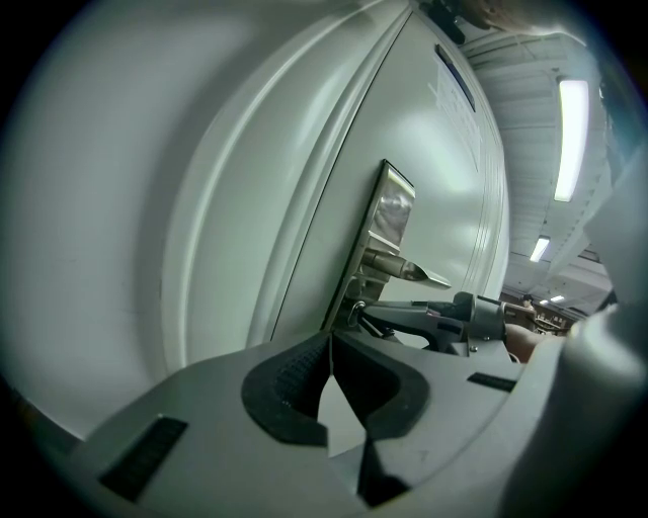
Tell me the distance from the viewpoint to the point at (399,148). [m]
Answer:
around 0.186 metres
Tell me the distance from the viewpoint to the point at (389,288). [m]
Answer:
around 0.236 metres
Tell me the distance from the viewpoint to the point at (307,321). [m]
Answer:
around 0.178 metres
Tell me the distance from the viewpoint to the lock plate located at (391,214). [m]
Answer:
around 0.188 metres
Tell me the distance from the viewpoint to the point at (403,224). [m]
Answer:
around 0.201 metres
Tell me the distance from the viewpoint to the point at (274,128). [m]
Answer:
around 0.104 metres
